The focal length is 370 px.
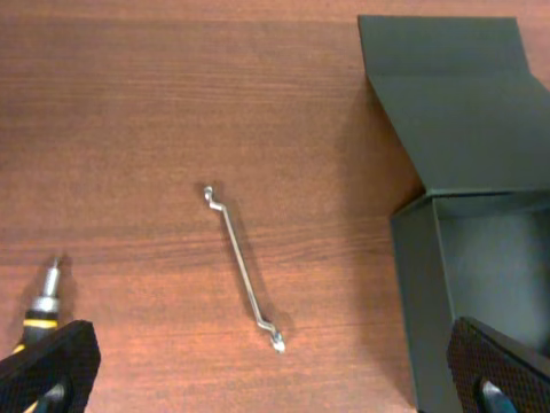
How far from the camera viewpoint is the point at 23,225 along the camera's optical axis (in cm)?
34.2

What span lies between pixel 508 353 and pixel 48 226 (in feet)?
1.224

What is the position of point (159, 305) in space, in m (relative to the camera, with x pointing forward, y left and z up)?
(0.335, 0.104, -0.089)

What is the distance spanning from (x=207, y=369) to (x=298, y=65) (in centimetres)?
32.3

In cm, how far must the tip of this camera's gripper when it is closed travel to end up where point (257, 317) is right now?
24.3

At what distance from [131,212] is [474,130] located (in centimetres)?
34.0

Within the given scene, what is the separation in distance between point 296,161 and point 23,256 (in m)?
0.270

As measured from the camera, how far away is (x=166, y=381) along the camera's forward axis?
0.319m

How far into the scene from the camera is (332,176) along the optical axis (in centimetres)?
38.3

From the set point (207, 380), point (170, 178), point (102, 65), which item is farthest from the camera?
point (102, 65)

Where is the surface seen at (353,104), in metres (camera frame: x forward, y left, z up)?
(0.407, -0.086, 0.111)

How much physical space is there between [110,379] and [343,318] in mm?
211

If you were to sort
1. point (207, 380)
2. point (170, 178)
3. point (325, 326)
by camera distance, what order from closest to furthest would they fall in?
point (207, 380) → point (325, 326) → point (170, 178)

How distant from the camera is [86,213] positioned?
0.350 metres

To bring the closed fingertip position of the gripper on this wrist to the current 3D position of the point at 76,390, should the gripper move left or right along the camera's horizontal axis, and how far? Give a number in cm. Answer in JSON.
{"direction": "left", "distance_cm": 4.6}

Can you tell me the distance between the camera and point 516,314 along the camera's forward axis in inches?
14.26

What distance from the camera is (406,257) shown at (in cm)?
34.3

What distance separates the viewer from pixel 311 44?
0.422 metres

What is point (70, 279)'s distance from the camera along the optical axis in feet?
1.093

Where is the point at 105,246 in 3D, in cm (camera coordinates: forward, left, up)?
(34.4, 15.7, -3.7)

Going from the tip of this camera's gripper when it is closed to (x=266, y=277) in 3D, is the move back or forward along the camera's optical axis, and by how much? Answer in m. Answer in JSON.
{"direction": "forward", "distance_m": 0.255}

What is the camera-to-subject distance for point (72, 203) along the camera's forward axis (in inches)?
13.81

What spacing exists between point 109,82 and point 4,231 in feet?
0.581

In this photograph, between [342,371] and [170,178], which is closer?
[342,371]

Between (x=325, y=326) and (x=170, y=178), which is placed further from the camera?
(x=170, y=178)

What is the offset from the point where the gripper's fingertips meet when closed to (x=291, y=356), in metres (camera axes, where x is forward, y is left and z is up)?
(0.239, -0.016, -0.101)
